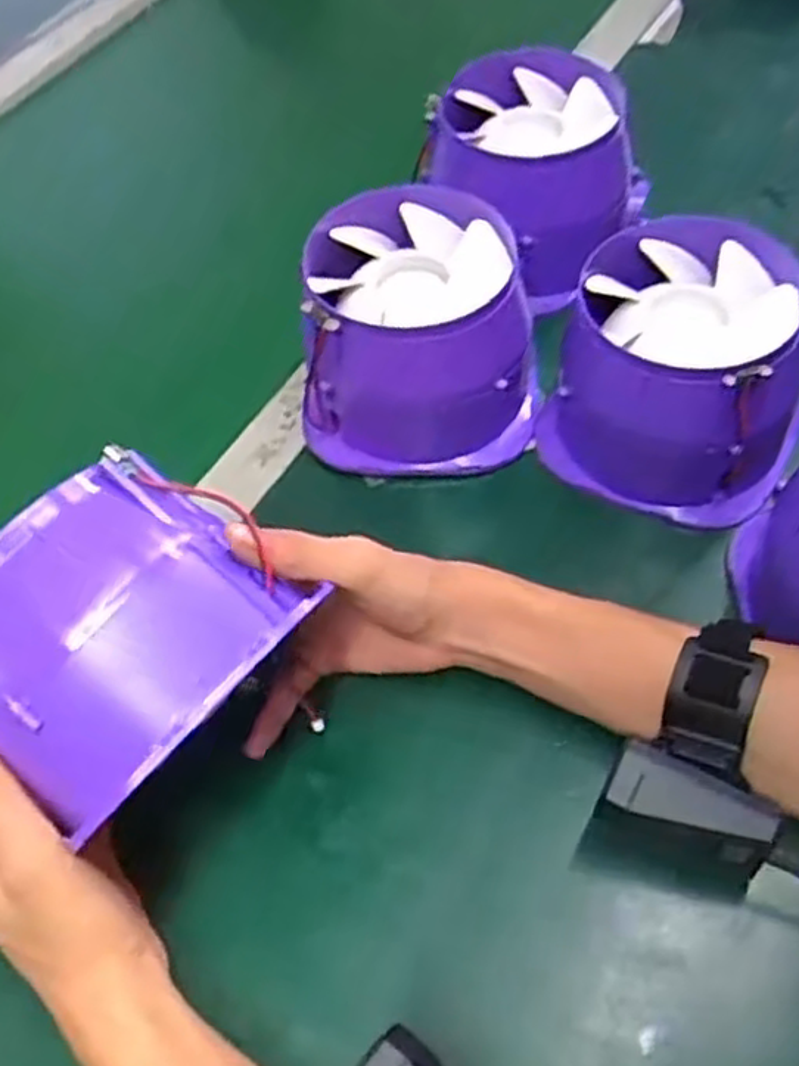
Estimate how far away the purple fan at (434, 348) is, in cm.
54.4
